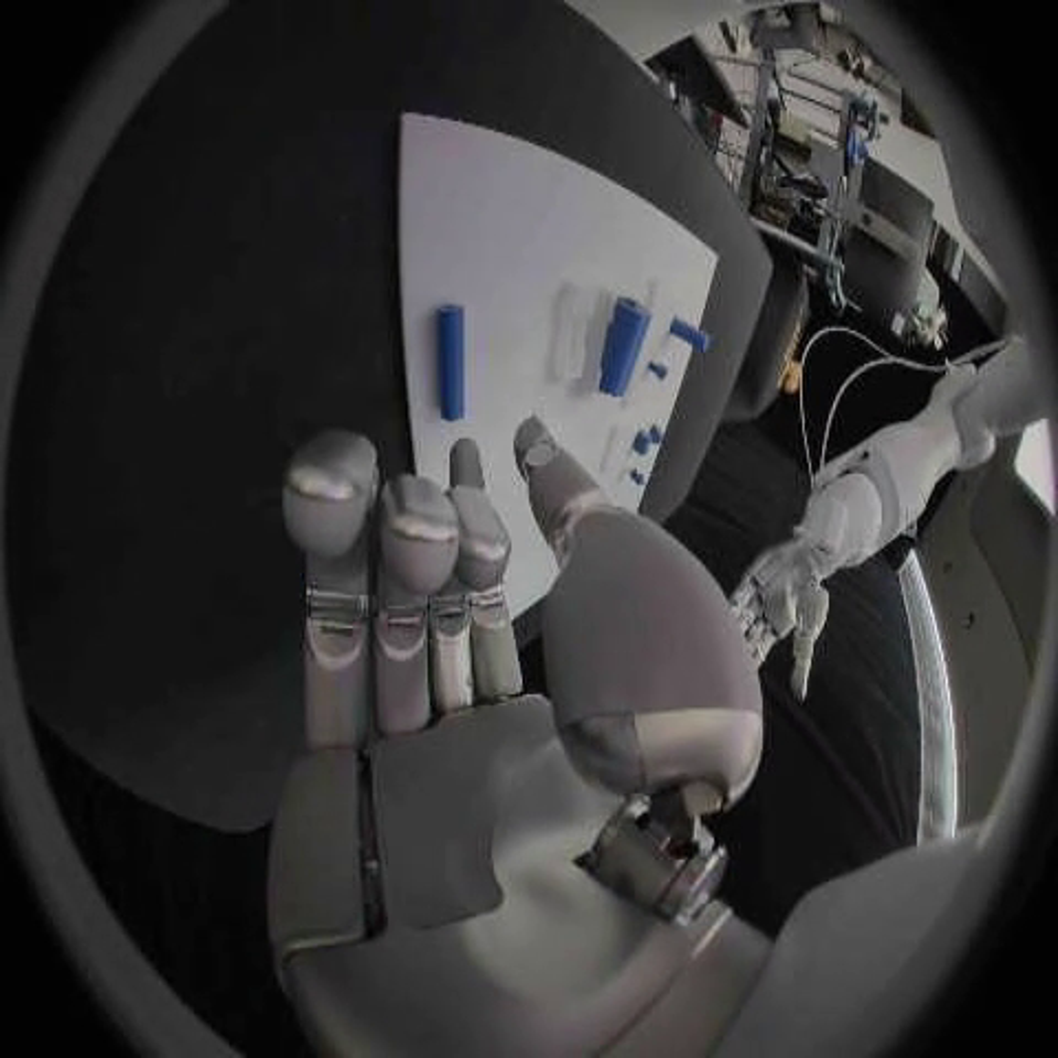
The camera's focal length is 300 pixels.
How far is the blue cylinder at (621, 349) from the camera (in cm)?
19.5
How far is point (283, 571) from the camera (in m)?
0.153
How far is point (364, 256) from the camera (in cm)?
10.5
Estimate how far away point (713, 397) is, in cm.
52.8
